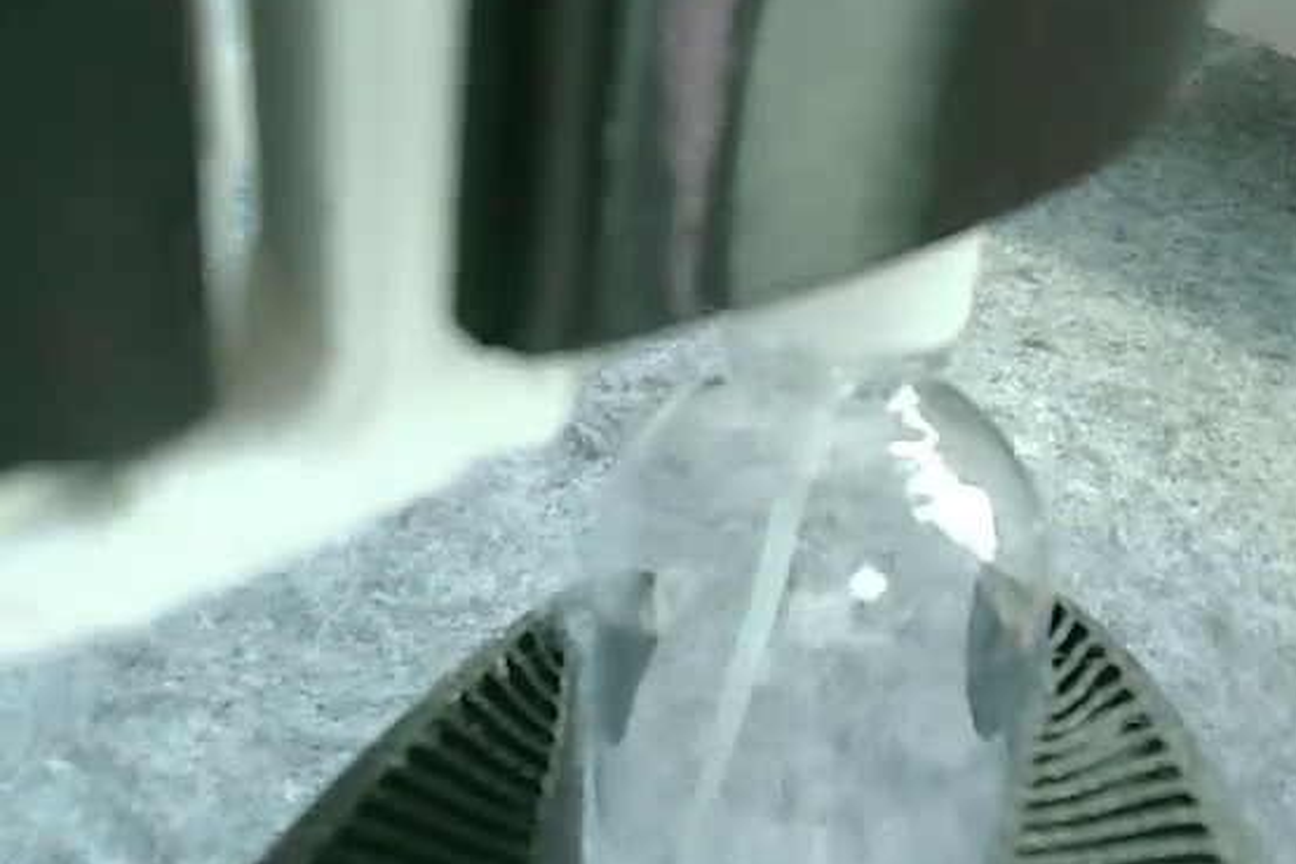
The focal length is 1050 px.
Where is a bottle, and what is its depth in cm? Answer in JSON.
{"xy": [815, 597], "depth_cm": 9.3}
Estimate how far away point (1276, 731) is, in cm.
21.7
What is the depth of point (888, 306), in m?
0.083
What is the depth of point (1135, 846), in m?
0.084
